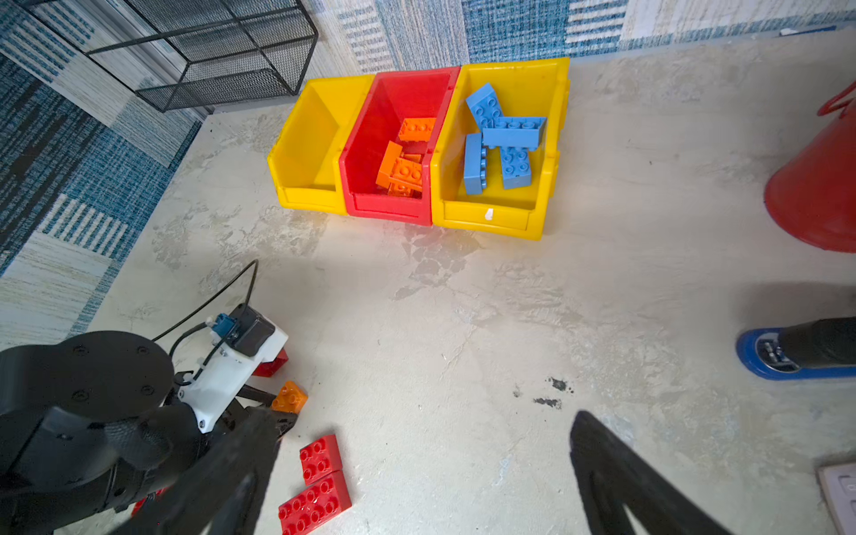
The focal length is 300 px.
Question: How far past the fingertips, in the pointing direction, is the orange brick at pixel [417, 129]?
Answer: 410mm.

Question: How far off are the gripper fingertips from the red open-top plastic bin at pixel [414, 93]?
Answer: 410mm.

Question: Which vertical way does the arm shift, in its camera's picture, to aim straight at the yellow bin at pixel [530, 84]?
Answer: Up.

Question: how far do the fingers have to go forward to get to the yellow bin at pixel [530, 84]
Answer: 331mm.

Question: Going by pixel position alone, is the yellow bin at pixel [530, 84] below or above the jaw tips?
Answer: Above.

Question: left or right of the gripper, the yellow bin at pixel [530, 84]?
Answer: Right.

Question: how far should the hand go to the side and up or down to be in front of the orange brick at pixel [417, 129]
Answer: Left 3mm and up 53mm.

